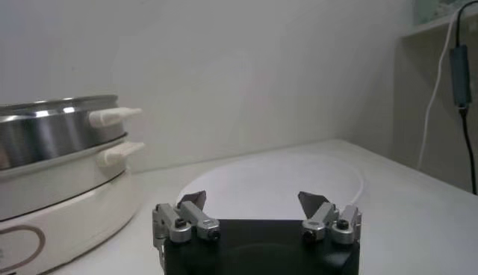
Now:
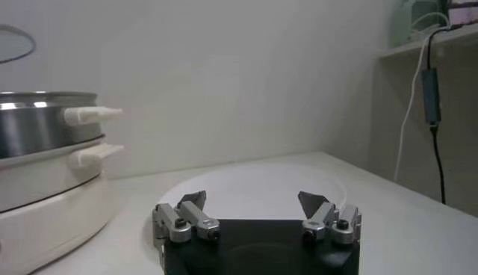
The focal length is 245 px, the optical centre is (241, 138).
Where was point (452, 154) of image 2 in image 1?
out of view
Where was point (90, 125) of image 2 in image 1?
[113, 125]
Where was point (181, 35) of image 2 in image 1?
[195, 29]
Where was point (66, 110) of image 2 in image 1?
[90, 113]
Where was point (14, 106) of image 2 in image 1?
[47, 113]
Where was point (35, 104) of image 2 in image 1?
[64, 110]
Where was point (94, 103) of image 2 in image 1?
[115, 105]
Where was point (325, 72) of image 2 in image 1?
[342, 57]
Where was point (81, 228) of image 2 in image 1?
[111, 220]
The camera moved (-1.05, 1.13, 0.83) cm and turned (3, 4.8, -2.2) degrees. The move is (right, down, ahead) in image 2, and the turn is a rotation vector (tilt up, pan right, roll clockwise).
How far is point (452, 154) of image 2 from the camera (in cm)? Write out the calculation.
Same point in image 1: out of view, so can't triangulate
Estimated depth ≈ 82.5 cm
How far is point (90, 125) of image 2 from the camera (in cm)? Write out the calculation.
Same point in image 1: (113, 125)
Lens distortion: small
With the camera's turn undone = (113, 125) rotated by (-3, -4.8, 2.2) degrees = (86, 132)
Parallax in y = 132 - 125 = 7 px, too small to triangulate
Estimated depth ≈ 38.1 cm
